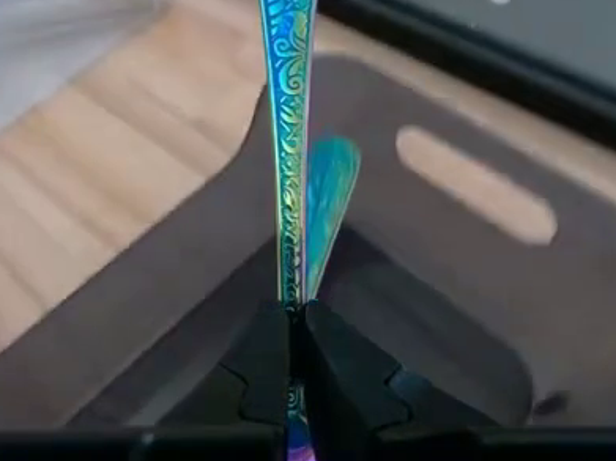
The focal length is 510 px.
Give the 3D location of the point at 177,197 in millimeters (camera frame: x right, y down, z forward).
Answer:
(-66, -16, 250)

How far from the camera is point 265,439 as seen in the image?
0.113ft

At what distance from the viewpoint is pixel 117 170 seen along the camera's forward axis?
0.257 m

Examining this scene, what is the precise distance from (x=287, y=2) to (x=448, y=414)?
0.074 m

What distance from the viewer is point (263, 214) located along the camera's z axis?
24.4cm

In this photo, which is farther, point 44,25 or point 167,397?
point 44,25

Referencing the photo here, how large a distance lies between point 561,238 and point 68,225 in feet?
0.745

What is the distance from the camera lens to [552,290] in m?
0.220

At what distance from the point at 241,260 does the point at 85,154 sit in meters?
0.108

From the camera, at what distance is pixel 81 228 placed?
0.239m

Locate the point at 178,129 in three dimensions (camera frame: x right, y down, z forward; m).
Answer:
(-0.071, -0.055, 0.272)

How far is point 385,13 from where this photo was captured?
0.295 meters

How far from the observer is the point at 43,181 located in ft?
0.830

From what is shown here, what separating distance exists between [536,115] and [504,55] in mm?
35

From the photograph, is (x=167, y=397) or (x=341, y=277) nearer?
(x=167, y=397)

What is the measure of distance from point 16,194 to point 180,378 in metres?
0.135

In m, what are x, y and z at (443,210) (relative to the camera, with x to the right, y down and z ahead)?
(0.061, -0.009, 0.243)

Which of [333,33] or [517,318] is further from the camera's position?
[333,33]

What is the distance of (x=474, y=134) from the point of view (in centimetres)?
27.0

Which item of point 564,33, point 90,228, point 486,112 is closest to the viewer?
point 90,228

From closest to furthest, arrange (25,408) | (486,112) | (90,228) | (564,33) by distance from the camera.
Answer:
(25,408) → (90,228) → (486,112) → (564,33)

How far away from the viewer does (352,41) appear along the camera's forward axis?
1.005 feet

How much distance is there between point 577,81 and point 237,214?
179 millimetres
